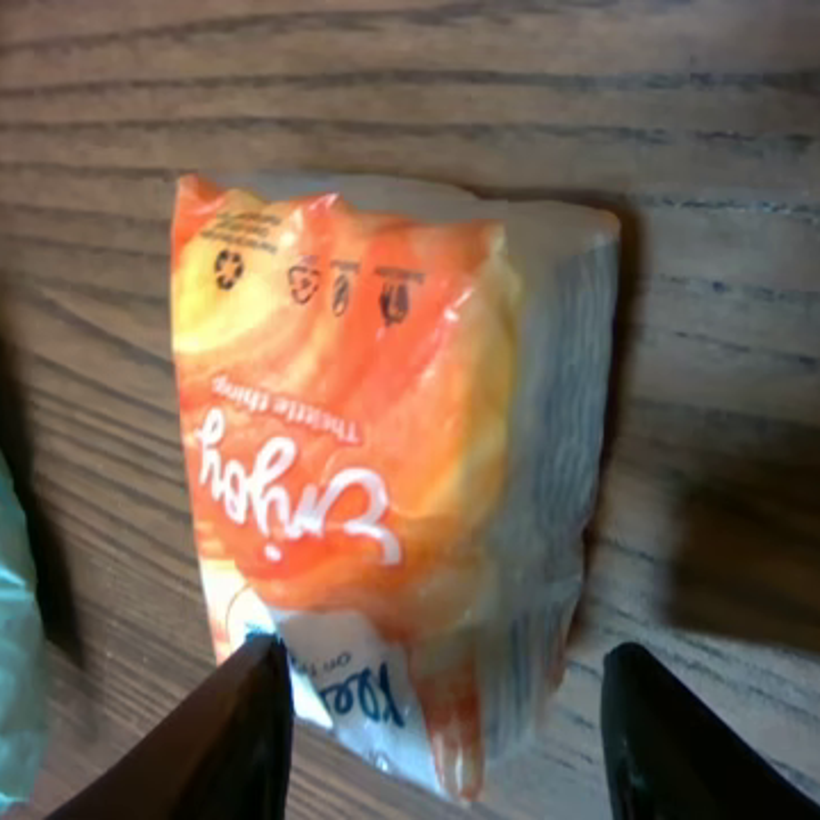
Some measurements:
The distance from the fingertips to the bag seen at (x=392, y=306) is 50mm.
